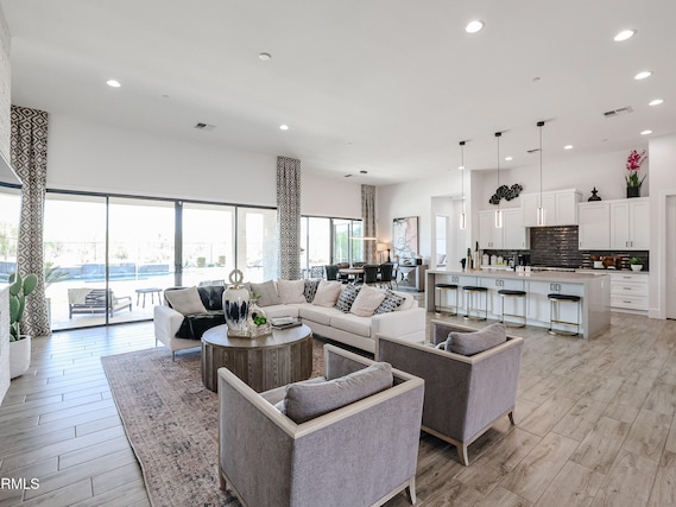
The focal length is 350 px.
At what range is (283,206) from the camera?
312 inches

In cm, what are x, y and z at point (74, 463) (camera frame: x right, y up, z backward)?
(-171, -136, -223)

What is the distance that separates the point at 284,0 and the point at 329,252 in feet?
24.8

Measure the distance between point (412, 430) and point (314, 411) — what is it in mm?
642

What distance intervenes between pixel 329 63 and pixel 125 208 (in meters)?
4.61

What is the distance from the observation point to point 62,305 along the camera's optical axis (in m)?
5.69

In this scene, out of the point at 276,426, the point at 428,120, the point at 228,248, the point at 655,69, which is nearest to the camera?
the point at 276,426

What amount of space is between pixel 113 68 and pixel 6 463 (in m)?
3.87

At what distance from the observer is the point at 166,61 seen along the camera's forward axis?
3748 mm

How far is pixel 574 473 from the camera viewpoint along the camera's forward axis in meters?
2.16

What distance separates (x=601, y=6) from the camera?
2894 mm

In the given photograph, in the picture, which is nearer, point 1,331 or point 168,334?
point 1,331

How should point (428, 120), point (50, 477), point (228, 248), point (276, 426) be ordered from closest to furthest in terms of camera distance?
1. point (276, 426)
2. point (50, 477)
3. point (428, 120)
4. point (228, 248)

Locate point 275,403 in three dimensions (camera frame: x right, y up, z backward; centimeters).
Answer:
(-38, -90, -208)

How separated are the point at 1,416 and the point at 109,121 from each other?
4.55 metres

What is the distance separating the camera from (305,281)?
6.02m

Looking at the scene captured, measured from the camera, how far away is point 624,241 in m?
7.10

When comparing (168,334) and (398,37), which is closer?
(398,37)

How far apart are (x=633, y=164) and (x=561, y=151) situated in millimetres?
1342

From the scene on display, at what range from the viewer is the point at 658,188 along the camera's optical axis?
250 inches

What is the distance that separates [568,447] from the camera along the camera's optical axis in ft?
7.99

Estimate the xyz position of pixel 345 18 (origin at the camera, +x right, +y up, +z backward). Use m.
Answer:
(0.06, 2.05, -3.02)

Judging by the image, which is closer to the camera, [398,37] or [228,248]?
[398,37]
